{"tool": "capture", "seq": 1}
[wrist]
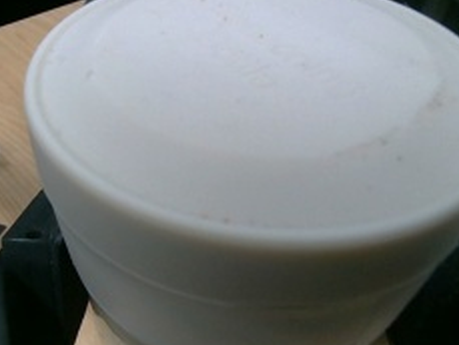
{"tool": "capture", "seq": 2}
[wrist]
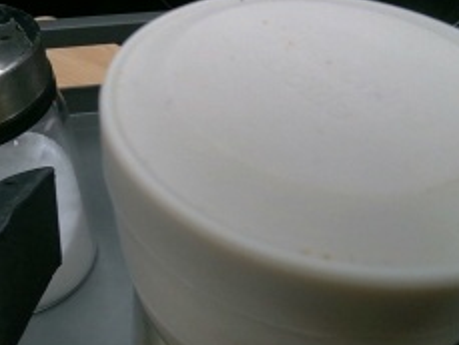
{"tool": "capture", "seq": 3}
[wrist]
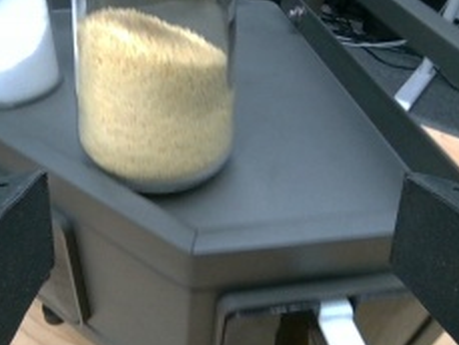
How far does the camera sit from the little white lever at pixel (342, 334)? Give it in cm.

14.5cm

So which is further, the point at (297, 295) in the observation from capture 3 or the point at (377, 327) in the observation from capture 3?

the point at (377, 327) in the observation from capture 3

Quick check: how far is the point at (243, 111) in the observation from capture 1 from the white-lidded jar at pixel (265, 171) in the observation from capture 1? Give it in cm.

0.9cm

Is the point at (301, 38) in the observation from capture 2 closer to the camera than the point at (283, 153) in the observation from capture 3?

yes

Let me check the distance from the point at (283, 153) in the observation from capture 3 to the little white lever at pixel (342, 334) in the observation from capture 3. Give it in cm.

8.8cm

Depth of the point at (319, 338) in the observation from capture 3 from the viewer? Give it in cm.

14.5cm

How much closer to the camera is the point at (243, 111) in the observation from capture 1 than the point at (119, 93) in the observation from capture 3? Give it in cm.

9.7cm

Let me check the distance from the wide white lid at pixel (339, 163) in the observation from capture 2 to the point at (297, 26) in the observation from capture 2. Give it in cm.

3.2cm

